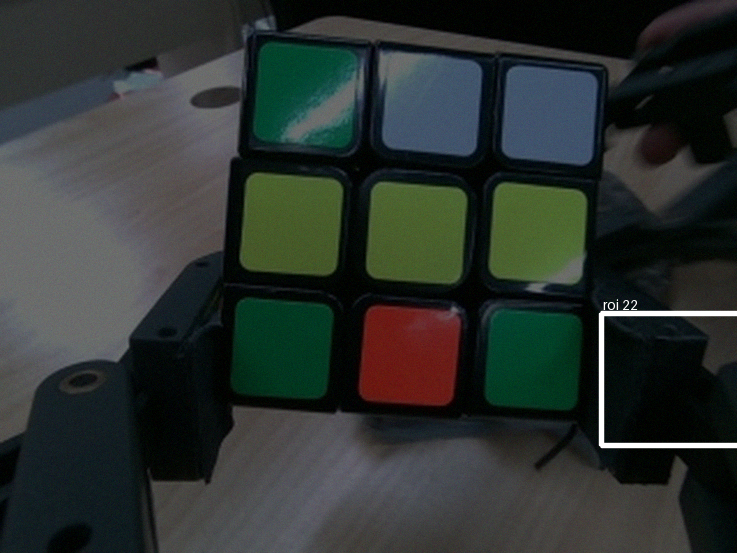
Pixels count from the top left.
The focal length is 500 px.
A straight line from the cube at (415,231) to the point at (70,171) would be 0.354 metres long.
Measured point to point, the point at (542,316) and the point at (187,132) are 0.371 metres apart.
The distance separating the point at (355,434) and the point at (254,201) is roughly 0.129 metres.
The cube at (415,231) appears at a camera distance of 0.079 metres.
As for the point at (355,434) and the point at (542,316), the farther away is the point at (355,434).
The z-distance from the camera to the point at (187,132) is 0.386 metres.
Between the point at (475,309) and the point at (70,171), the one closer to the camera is the point at (475,309).
